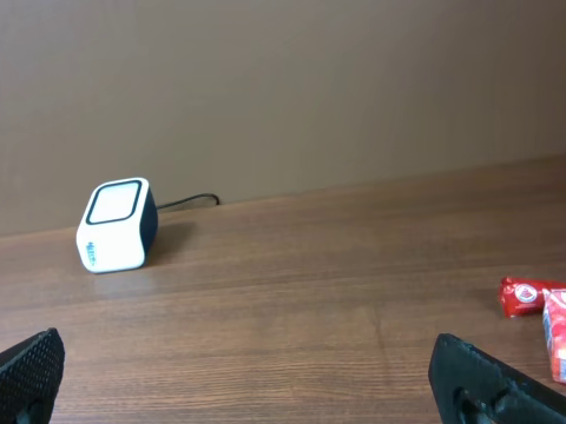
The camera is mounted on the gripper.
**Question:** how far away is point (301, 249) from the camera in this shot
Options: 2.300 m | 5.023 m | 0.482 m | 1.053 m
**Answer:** 0.482 m

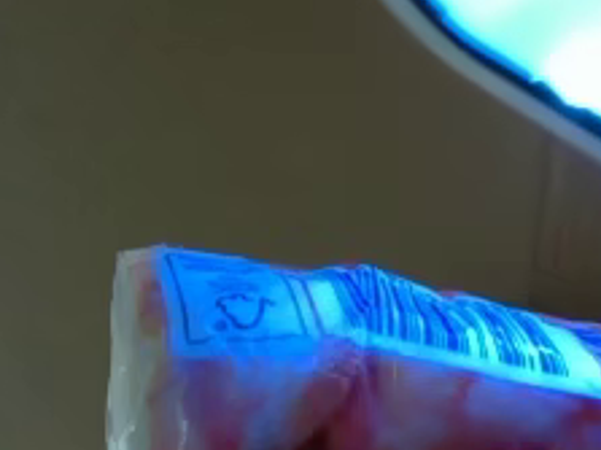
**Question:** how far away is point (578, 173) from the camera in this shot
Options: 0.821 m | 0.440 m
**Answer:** 0.440 m

